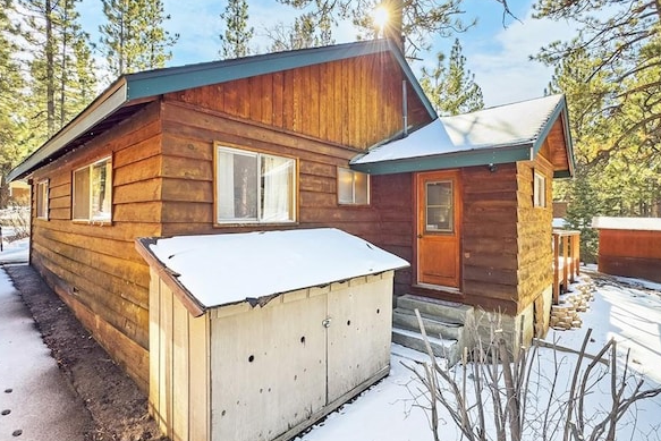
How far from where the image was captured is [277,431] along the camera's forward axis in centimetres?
309

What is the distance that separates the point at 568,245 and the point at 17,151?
82.3ft

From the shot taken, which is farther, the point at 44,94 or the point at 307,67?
the point at 44,94

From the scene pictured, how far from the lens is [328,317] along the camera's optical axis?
11.9 ft

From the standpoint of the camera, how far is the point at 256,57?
4.15 m

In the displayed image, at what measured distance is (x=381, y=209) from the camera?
6570 millimetres

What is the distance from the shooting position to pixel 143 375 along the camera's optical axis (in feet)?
12.5

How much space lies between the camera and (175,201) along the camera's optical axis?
3.60 meters

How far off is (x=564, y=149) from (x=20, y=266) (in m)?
15.9

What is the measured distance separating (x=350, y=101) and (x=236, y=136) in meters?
2.80

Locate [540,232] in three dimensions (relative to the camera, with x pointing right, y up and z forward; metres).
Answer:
(4.02, -0.24, 6.39)

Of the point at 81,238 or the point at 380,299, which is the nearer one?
the point at 380,299

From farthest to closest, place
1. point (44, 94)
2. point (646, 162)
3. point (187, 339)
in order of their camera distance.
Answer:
point (44, 94) → point (646, 162) → point (187, 339)

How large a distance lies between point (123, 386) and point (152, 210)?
2.16 m

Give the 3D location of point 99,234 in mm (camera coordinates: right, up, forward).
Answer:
(-3464, -206, 4983)

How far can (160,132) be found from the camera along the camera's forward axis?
11.7 ft

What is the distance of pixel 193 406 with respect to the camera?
2744 mm

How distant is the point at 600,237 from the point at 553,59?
8.65 metres

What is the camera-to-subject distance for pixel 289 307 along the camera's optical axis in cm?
322

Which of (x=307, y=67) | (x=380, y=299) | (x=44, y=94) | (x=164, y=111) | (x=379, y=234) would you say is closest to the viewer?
(x=164, y=111)

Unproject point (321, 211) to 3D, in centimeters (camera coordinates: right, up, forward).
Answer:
(-15, 15, 545)

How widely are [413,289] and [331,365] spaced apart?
2892 mm

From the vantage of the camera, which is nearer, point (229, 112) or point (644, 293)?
point (229, 112)
